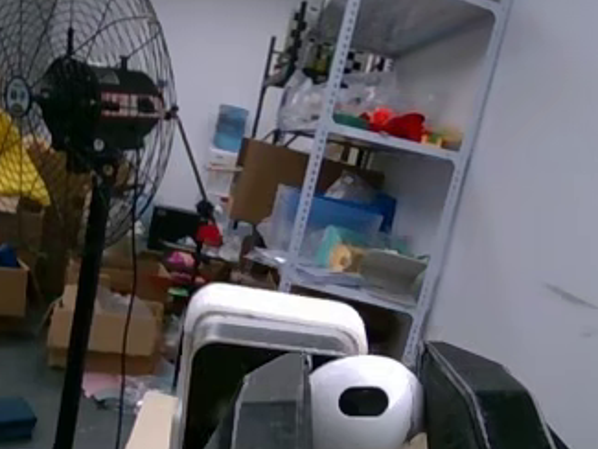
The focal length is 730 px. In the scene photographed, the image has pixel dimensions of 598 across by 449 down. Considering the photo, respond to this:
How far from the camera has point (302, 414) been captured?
0.07m

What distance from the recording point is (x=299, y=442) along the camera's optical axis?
0.07m

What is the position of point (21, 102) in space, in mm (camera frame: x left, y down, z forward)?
(431, -188, 1166)

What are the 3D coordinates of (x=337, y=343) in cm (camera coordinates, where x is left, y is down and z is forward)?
(-0.9, 2.7, 16.3)

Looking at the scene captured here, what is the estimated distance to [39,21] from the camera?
116.3 centimetres

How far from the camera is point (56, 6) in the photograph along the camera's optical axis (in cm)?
117.9

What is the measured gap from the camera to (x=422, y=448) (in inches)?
3.89

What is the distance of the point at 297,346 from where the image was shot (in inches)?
6.42

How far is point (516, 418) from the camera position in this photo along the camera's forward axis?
2.87 inches

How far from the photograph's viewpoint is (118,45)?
122.3 cm

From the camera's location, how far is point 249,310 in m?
0.17
